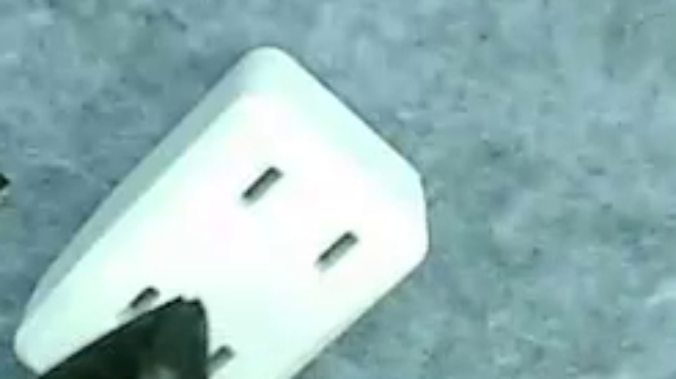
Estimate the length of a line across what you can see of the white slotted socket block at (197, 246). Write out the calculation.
True span ≈ 3.2 cm
Endpoints: (127, 178), (311, 355)
Span in the image = √((311 − 127)² + (355 − 178)²) = 255 px
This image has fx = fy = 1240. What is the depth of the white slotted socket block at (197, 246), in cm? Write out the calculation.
Depth = focal length × true span ÷ span in the image = 1240 × 3.2 ÷ 255 = 15.6 cm
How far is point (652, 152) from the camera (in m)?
0.162
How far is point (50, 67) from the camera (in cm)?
15.9
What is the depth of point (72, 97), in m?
0.160
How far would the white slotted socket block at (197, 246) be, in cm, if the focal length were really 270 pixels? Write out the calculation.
Depth = focal length × true span ÷ span in the image = 270 × 3.2 ÷ 255 = 3.4 cm
